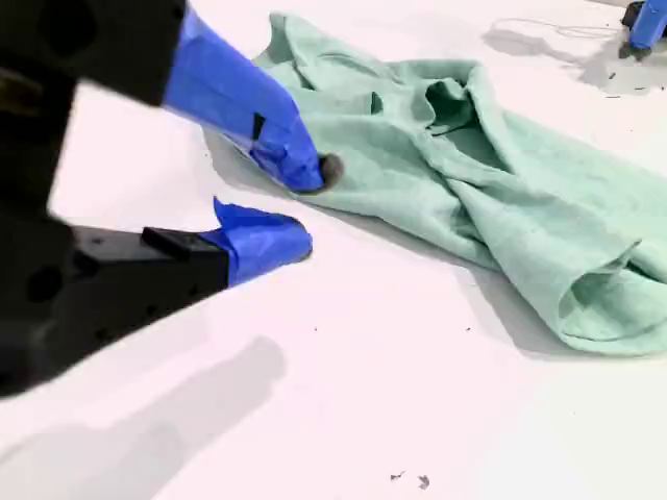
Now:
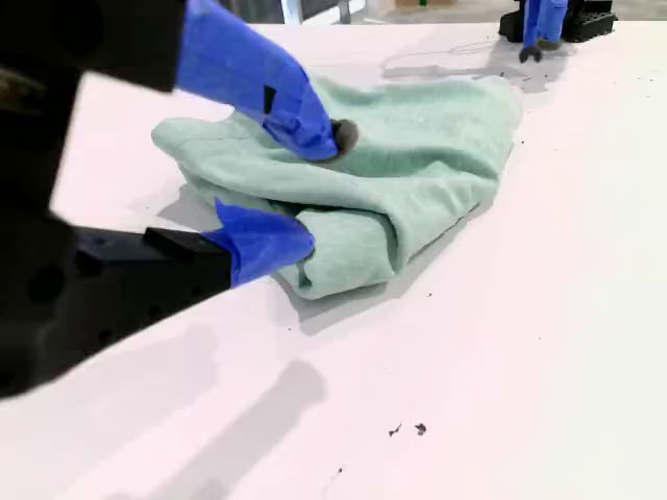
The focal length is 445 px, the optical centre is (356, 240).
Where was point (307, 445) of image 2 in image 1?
[306, 464]
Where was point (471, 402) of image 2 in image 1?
[484, 461]
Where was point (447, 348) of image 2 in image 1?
[473, 391]
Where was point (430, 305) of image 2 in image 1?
[467, 336]
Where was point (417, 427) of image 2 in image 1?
[420, 479]
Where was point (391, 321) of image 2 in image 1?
[421, 344]
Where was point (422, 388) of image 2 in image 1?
[436, 430]
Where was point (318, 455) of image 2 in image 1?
[314, 478]
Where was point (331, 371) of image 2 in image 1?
[347, 387]
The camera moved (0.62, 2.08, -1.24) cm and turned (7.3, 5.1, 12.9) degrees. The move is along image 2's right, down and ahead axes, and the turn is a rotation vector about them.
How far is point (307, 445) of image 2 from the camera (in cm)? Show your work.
Same point in image 1: (306, 464)
Lens distortion: too large to triangulate
Depth ≈ 12.0 cm
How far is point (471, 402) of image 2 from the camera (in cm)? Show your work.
Same point in image 1: (484, 461)
Lens distortion: too large to triangulate
Depth ≈ 12.8 cm
